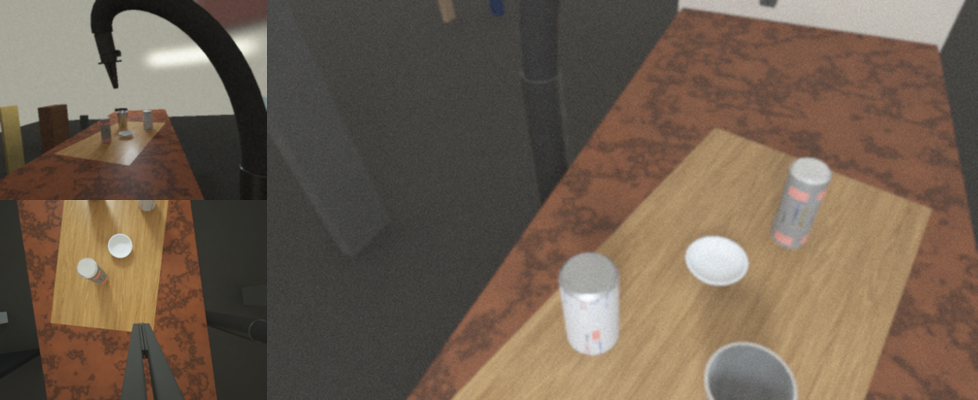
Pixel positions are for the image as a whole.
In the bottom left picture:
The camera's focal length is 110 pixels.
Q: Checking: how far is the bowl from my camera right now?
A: 0.413 meters
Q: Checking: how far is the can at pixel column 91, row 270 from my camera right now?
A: 0.282 meters
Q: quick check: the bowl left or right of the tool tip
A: left
